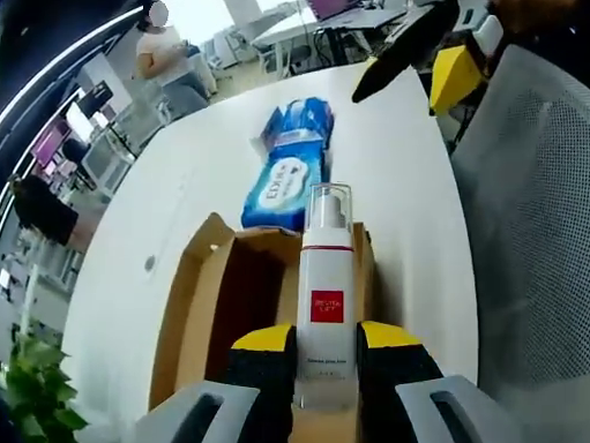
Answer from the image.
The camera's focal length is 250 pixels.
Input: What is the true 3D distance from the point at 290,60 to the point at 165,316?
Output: About 243.0 cm.
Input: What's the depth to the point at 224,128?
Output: About 69.5 cm.
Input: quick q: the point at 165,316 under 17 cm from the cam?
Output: Nope.
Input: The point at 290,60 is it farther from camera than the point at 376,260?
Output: Yep.
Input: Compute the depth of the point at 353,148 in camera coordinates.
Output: About 42.6 cm.
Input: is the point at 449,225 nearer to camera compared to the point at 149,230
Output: Yep.
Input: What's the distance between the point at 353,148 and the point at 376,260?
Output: About 22.6 cm.
